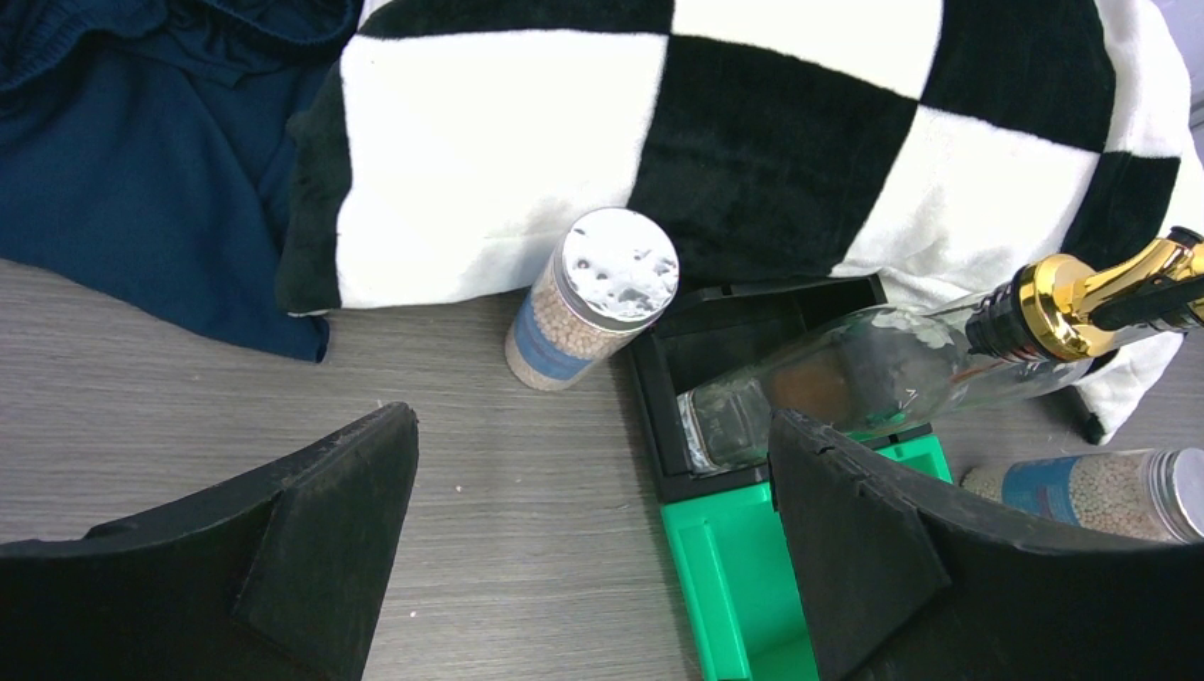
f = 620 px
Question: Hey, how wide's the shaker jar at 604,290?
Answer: About 5.2 cm.

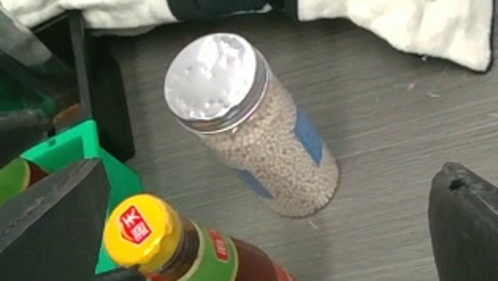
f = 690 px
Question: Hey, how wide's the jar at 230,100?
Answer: About 5.3 cm.

